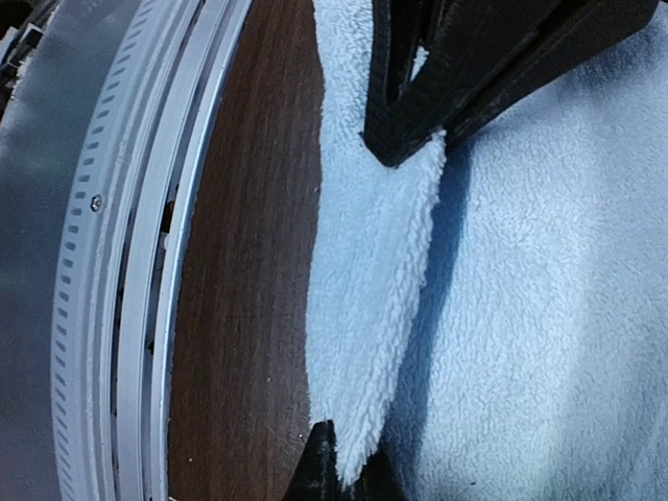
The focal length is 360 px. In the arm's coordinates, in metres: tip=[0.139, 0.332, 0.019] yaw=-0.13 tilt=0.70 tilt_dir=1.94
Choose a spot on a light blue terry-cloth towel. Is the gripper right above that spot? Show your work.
Light blue terry-cloth towel: at (487, 310)
Where the gripper would land: (359, 425)
Error right in the picture ≈ 0.040 m
Error up in the picture ≈ 0.036 m
Picture right, in the arm's axes = (cos(yaw), sin(yaw)) = (cos(-0.13), sin(-0.13)) = (0.992, -0.130)
Picture up, in the arm's axes = (-sin(yaw), cos(yaw)) = (0.130, 0.992)
Move = error right × picture right + error up × picture up = 0.040 × (0.992, -0.130) + 0.036 × (0.130, 0.992) = (0.044, 0.031) m
New position = tip + move = (0.139, 0.332) + (0.044, 0.031) = (0.183, 0.363) m
Distance to move = √(0.044² + 0.031²) = 0.054 m
Lined up (within 0.02 m)? 0.054 ≥ 0.02, so no
